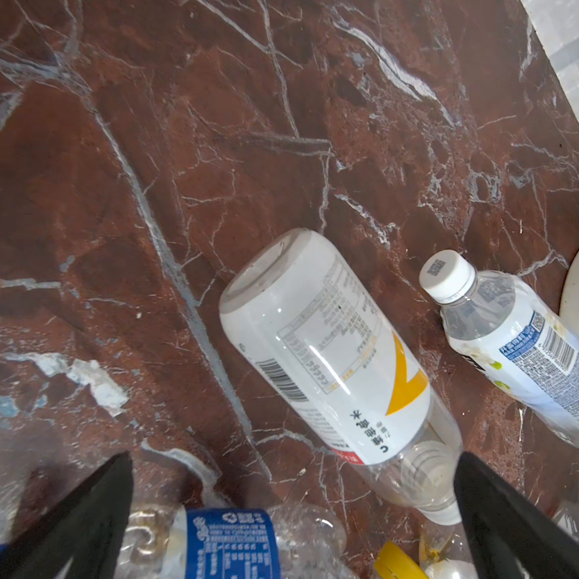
Starting at the gripper's fingertips, how far do you go along each camera axis (x right, y up, z backward) to get to the white-capped bottle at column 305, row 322? Answer in millimeters as x, y, z.
Answer: (6, 38, -39)
With x right, y up, z backward as the camera axes, give the position of the white barcode label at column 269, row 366 relative to the gripper's fingertips in millimeters.
Answer: (-9, 18, -50)
